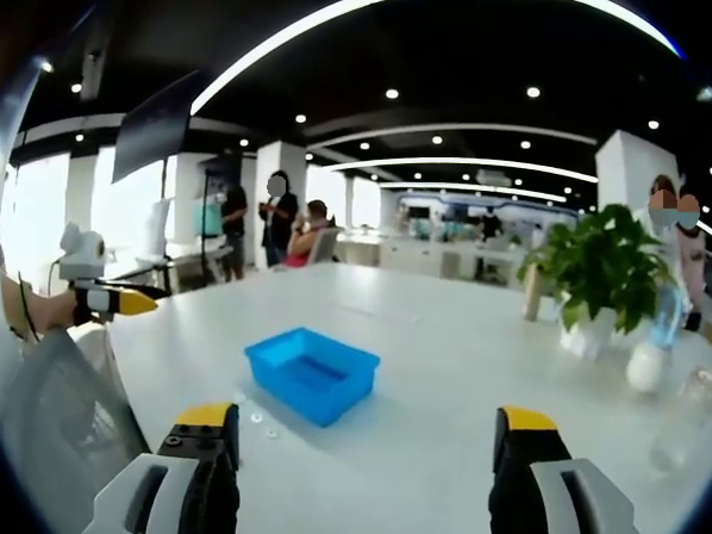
Q: Quick one: the blue container at 312,374 nearer the lens than point 364,374? Yes or no?
A: no
Q: How far from point 308,371 is the blue container at 312,374 in millimetres?
A: roughly 13 mm
Q: So how far away from us is point 357,159 in this picture in millimetres?
A: roughly 5071 mm
Q: What's the distance from my viewpoint to point 217,330 in millimetres?
A: roughly 504 mm
Q: Work out how far point 267,80 is from the camera's viewpoint. (in millimetres)
A: roughly 2247 mm
Q: Which is further off, point 197,376 or point 344,115?
A: point 344,115
Q: Roughly how far is point 357,159 from point 364,374 in the actual scene in millimetres?
A: roughly 5364 mm
